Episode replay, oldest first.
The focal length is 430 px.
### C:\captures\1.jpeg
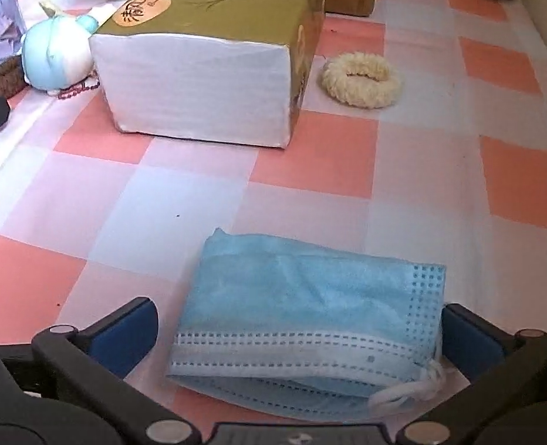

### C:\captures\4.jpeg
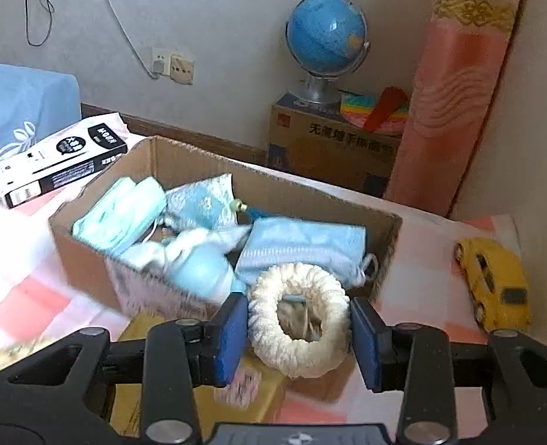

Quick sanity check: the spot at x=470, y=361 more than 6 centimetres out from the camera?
yes

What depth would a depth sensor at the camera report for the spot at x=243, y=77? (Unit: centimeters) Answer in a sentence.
The camera is separated from the spot at x=243, y=77 by 130.0 centimetres.

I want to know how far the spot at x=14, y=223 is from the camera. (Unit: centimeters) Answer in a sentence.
Along the camera's viewing axis, the spot at x=14, y=223 is 37.8 centimetres out.

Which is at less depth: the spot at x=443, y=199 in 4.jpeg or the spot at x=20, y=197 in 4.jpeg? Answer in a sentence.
Of the two, the spot at x=443, y=199 in 4.jpeg and the spot at x=20, y=197 in 4.jpeg, the one nearest the camera is the spot at x=20, y=197 in 4.jpeg.

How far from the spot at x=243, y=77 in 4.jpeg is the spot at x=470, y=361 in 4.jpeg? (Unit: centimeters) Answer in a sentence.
From the spot at x=470, y=361 in 4.jpeg to the spot at x=243, y=77 in 4.jpeg it is 131.1 centimetres.

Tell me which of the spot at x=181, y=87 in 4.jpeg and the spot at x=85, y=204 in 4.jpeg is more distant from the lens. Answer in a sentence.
Depth comparison of the spot at x=181, y=87 in 4.jpeg and the spot at x=85, y=204 in 4.jpeg: the farther is the spot at x=181, y=87 in 4.jpeg.

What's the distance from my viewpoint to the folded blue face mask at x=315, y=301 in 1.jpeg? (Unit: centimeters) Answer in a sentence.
The folded blue face mask at x=315, y=301 in 1.jpeg sits 11.8 centimetres from the camera.

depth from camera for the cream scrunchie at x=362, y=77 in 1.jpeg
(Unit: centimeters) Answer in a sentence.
The depth at the cream scrunchie at x=362, y=77 in 1.jpeg is 24.5 centimetres.

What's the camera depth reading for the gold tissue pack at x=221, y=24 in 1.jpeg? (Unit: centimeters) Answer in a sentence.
The camera sees the gold tissue pack at x=221, y=24 in 1.jpeg at a depth of 17.2 centimetres.

